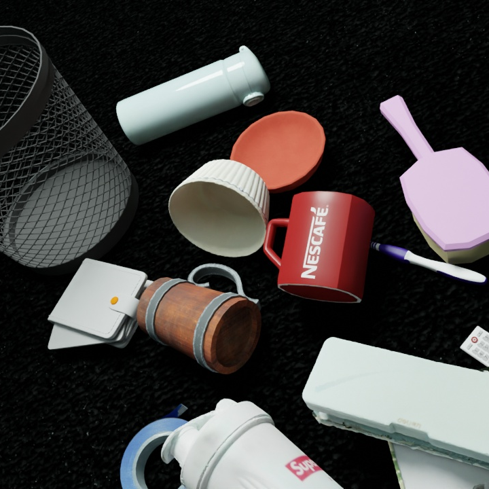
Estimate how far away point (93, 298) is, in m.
0.709
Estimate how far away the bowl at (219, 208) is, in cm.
71.4
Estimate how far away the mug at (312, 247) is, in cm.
65.0
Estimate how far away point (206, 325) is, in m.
0.626
